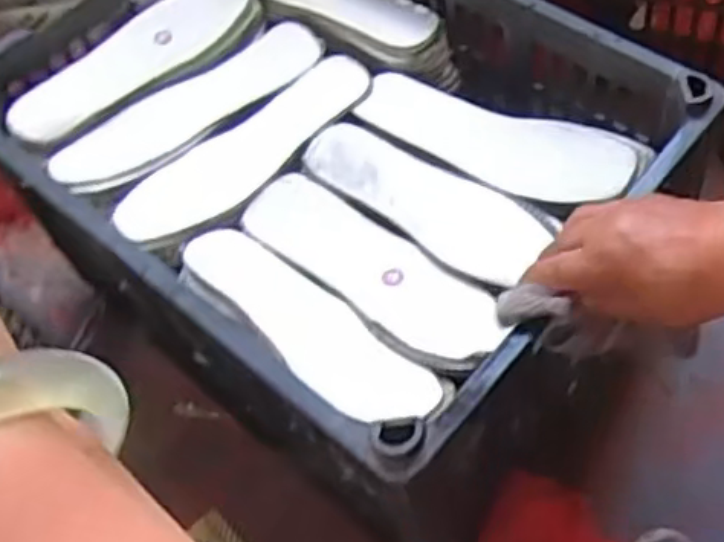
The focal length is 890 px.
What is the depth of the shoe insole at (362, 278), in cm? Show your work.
Endpoints: (256, 197), (492, 351)
True size ~ 19.6 cm
Size in the image = sqrt((492 - 256)**2 + (351 - 197)**2) = 282 px
Distance = focal length * true size / size in the image = 890 * 19.6 / 282 = 61.9 cm
